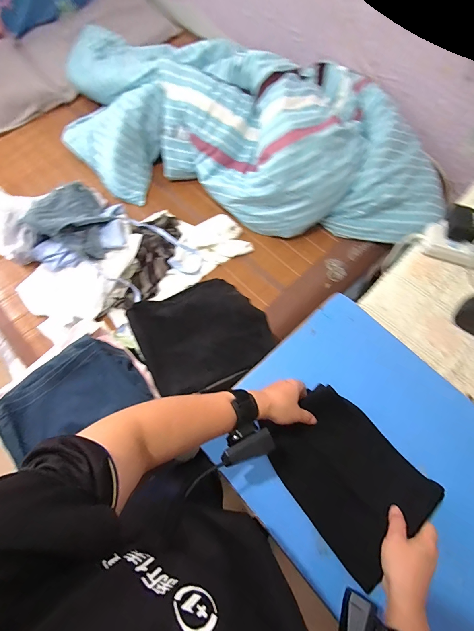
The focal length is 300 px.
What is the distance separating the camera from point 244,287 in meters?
1.009

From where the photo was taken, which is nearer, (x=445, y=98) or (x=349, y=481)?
(x=349, y=481)

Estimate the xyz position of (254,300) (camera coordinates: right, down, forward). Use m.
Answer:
(0.057, -0.048, 0.994)

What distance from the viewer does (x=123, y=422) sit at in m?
0.312

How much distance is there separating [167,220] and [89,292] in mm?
391

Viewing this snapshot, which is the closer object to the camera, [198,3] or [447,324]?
[447,324]

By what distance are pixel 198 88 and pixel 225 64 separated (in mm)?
167

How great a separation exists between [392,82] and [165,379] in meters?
1.266

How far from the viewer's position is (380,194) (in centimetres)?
97.8

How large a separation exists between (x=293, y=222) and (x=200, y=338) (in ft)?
1.791

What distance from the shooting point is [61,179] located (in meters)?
1.359

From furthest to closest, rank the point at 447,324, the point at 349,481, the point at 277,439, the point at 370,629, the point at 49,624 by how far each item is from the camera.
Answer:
the point at 447,324 → the point at 277,439 → the point at 349,481 → the point at 370,629 → the point at 49,624

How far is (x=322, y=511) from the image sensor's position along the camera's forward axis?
458mm

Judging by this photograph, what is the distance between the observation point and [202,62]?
3.771 ft

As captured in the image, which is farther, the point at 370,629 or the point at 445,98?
the point at 445,98

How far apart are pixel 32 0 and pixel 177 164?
1153mm

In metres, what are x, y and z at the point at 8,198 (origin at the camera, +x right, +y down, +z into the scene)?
(-0.913, -0.469, 1.212)

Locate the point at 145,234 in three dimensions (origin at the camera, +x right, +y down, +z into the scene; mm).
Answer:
(-327, -291, 1083)

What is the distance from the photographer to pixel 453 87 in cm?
97.1

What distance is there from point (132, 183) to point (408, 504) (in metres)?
1.258

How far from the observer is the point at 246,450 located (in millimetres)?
401

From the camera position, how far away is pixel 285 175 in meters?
0.930

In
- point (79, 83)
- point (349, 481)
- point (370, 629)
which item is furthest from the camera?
point (79, 83)
